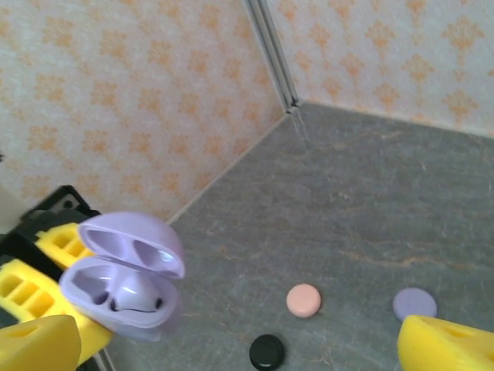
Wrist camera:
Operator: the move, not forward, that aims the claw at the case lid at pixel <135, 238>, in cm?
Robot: Approximately 3.9 cm left and 0.5 cm up.
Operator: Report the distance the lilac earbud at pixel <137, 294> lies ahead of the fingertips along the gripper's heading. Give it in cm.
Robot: About 2.6 cm.
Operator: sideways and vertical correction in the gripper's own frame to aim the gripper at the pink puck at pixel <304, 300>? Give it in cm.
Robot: To line the gripper up with the pink puck at pixel <304, 300> in its own frame, it should move 9.5 cm right and 26.2 cm down.
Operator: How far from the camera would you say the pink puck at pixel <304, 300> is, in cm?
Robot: The depth is 48.0 cm.
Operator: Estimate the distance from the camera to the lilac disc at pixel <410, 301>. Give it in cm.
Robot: About 41.9 cm.
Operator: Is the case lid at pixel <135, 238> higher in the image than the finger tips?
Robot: Yes.
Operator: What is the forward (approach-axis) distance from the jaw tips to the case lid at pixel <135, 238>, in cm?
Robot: Estimated 3.9 cm.
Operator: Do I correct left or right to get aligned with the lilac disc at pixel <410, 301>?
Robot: Right, as far as I can tell.
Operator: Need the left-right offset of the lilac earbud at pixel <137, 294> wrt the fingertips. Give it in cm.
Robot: From here, 3.6 cm left.
